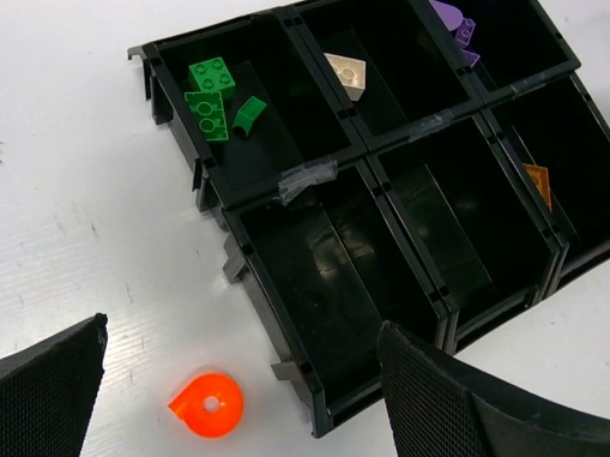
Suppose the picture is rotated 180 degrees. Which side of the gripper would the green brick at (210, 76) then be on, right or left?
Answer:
right
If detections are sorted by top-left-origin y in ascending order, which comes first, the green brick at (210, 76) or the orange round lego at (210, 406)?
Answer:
the green brick
